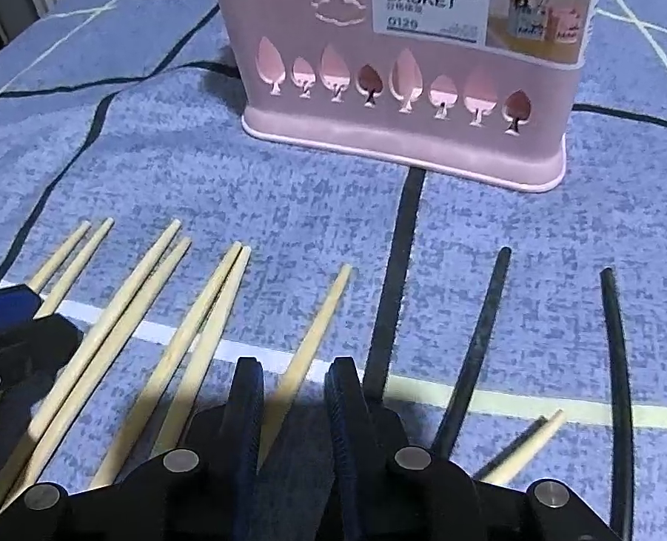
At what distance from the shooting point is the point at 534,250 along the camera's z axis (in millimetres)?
148

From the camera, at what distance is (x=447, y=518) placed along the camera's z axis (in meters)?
0.064

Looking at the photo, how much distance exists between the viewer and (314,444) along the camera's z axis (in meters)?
0.119

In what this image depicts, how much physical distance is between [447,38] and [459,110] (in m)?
0.030

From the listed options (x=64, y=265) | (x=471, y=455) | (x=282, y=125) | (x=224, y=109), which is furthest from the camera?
(x=224, y=109)

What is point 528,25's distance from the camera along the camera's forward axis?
11.8cm

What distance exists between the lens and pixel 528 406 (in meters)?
0.118

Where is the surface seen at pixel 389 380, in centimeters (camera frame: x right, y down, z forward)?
(1.6, 3.1, 12.8)

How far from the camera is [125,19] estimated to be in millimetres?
313

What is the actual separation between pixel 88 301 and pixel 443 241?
0.426 feet

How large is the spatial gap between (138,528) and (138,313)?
0.100 metres

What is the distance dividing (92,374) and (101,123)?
144 mm

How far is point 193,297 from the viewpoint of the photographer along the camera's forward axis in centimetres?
15.0

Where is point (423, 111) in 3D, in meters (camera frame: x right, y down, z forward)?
(0.034, -0.059, 0.162)

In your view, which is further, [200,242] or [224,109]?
[224,109]

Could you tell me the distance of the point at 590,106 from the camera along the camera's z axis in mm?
194

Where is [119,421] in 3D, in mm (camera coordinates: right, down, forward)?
(-65, 48, 125)

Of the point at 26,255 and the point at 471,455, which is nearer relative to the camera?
the point at 471,455

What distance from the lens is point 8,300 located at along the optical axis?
0.450 feet

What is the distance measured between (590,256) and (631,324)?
0.029 m

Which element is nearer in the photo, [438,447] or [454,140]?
[438,447]

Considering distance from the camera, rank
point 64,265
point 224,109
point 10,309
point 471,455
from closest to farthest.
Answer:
1. point 471,455
2. point 10,309
3. point 64,265
4. point 224,109

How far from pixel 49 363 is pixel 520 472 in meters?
0.149
